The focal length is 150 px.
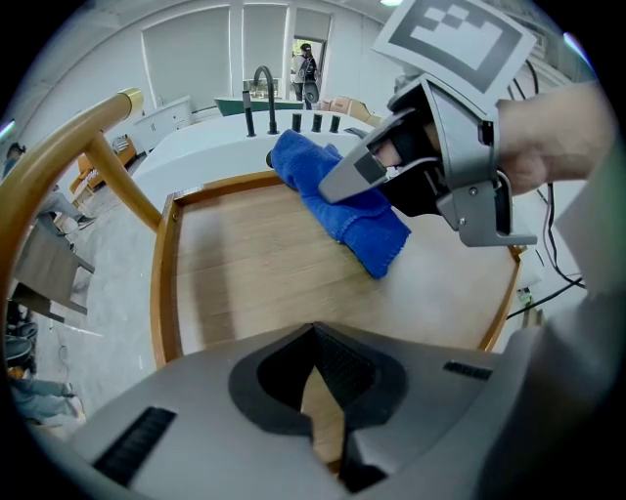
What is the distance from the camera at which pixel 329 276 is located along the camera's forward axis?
0.12 metres

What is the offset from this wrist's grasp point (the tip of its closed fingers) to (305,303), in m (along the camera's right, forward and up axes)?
(-0.013, 0.003, 0.012)

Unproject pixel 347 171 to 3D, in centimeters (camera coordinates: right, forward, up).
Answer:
(2.6, 9.9, 5.9)

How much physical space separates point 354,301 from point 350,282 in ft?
0.05

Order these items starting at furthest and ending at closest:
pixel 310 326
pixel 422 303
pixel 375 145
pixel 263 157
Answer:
pixel 263 157 > pixel 422 303 > pixel 310 326 > pixel 375 145

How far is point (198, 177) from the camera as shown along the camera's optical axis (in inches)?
19.75

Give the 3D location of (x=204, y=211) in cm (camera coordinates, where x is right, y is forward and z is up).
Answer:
(-11.8, 13.8, 4.4)

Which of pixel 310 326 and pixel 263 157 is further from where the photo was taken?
pixel 263 157

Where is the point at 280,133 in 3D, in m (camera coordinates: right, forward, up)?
(-0.140, 0.533, 0.514)

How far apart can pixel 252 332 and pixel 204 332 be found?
3.9 cm

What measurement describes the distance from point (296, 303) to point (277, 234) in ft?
0.21

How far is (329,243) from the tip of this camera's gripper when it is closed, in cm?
6.8

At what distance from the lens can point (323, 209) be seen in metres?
0.14

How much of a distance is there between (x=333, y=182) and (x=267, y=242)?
0.258 feet

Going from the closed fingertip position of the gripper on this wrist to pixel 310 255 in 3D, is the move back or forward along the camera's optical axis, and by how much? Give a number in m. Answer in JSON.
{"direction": "forward", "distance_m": 0.022}

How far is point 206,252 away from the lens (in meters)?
0.12

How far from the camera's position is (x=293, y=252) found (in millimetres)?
131

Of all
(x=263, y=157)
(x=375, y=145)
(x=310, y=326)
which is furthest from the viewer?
(x=263, y=157)

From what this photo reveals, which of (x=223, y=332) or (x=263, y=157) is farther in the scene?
(x=263, y=157)

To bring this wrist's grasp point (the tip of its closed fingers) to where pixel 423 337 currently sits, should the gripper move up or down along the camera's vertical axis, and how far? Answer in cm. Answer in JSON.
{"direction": "down", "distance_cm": 3.8}

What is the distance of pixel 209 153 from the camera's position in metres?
0.46

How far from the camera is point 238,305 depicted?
10.5 centimetres

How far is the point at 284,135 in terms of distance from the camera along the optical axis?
4.99 inches

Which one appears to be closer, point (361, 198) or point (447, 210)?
point (447, 210)

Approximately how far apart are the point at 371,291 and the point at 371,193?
0.09 metres

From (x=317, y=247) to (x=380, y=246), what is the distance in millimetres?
56

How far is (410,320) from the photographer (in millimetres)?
115
